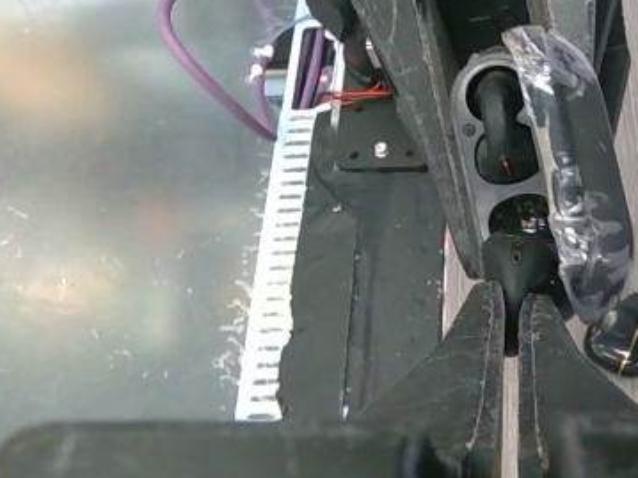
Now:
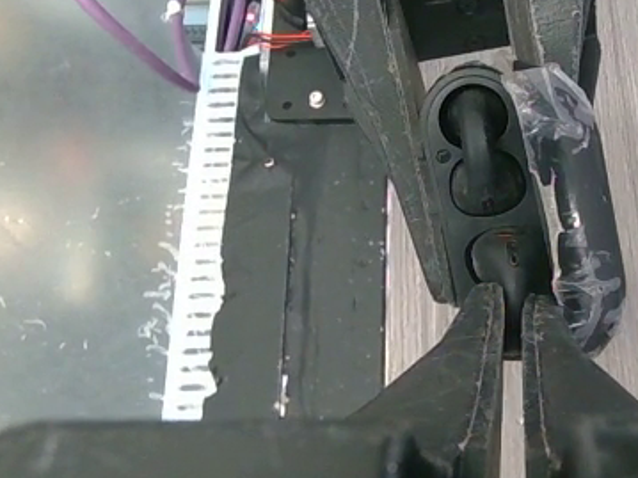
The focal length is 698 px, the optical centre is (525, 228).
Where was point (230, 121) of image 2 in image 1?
[302, 171]
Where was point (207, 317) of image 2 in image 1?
[275, 350]
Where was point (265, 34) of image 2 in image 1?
[337, 92]
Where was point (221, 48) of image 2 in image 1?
[297, 106]
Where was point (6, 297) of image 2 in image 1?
[98, 329]
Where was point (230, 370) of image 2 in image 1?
[295, 400]
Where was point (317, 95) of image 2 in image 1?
[381, 145]
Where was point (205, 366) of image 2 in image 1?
[272, 396]
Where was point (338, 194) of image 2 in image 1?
[399, 237]
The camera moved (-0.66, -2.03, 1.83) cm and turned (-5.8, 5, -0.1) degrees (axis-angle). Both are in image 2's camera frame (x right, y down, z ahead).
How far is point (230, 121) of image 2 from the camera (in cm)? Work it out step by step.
Match in image 1: (302, 171)
Lens distortion: small
Without the rotation = (302, 171) rotated by (5.8, -5, 0.1) degrees = (229, 95)
Parallax in y = 95 - 121 = -26 px
Pixels from centre = 95 - 228 = -133 px
Depth = (focal length · move down - pixels from centre · move ahead) / parallax = (698 · (-2.03) - (-133) · 1.83) / (-26) = (-1416.94 - (-243.39)) / (-26) = -1173.55 / (-26) = 45.1 cm
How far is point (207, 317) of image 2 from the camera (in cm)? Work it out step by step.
Match in image 1: (275, 350)
Lens distortion: small
Without the rotation = (275, 350) rotated by (5.8, -5, 0.1) degrees = (207, 281)
Parallax in y = 281 - 317 = -36 px
Pixels from centre = 281 - 228 = 53 px
Depth = (focal length · move down - pixels from centre · move ahead) / parallax = (698 · (-2.03) - 53 · 1.83) / (-36) = (-1416.94 - 96.99) / (-36) = -1513.93 / (-36) = 42.1 cm
